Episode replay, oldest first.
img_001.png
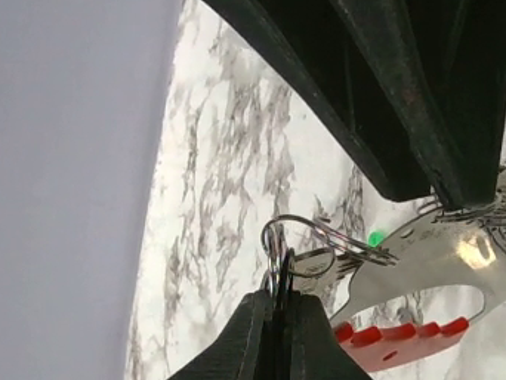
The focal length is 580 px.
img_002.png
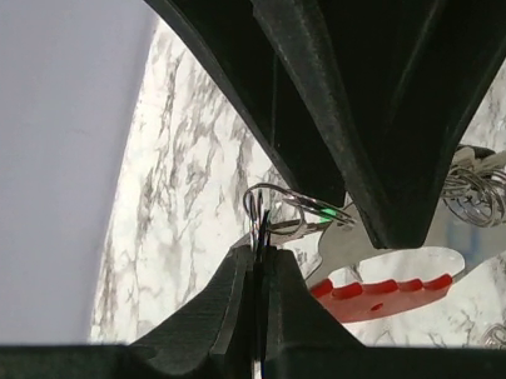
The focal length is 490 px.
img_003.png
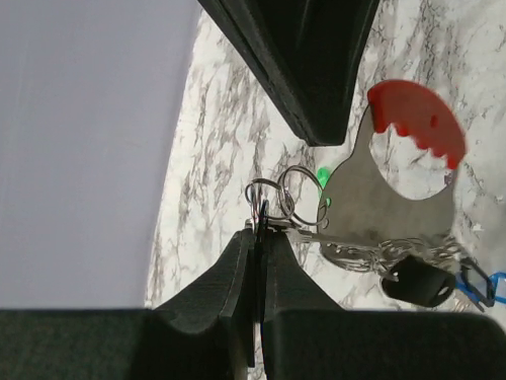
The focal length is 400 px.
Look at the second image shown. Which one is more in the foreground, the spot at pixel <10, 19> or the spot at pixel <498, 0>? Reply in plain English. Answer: Should be the spot at pixel <498, 0>.
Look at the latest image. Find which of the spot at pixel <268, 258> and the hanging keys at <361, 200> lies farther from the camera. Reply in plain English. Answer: The hanging keys at <361, 200> lie farther out.
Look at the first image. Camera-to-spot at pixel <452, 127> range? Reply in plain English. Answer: Close to 12.4cm.
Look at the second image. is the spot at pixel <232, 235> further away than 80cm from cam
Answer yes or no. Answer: no
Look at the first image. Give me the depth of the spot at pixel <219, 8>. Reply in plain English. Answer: I'd say 13.7cm.
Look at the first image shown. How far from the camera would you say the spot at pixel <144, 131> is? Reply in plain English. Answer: The camera is 71.9cm from the spot at pixel <144, 131>.
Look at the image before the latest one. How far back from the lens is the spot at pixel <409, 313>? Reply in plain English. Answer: 36.2cm or so.
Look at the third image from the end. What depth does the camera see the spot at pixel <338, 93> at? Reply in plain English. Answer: Looks like 14.2cm.
